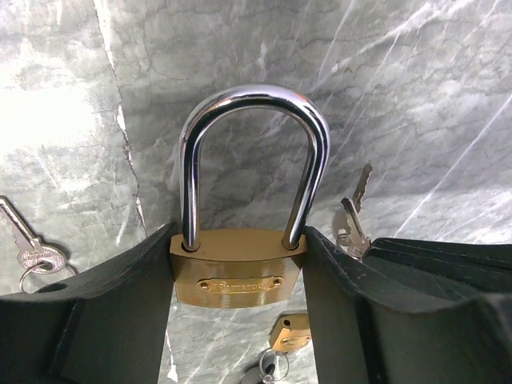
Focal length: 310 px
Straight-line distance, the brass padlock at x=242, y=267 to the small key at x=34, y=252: 10 centimetres.
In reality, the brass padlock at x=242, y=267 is 4 centimetres wide.
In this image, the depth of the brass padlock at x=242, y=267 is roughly 12 centimetres.
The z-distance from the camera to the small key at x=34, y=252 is 14 centimetres.
